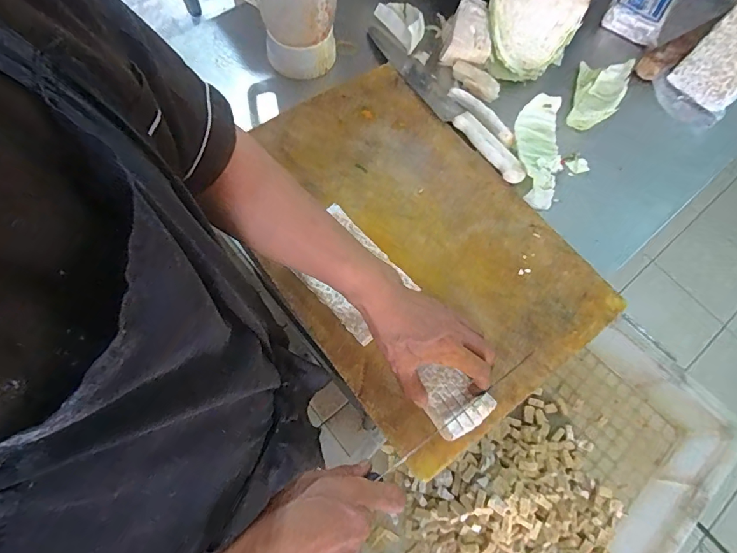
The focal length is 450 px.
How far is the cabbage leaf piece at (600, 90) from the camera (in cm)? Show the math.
Edge pixels: (566, 124), (635, 59)
True size: about 14.2 cm
Size in pixels = sqrt((635 - 566)^2 + (124 - 59)^2) = 95 px
Depth = focal length * true size / size in pixels = 450 * 14.2 / 95 = 67.3 cm
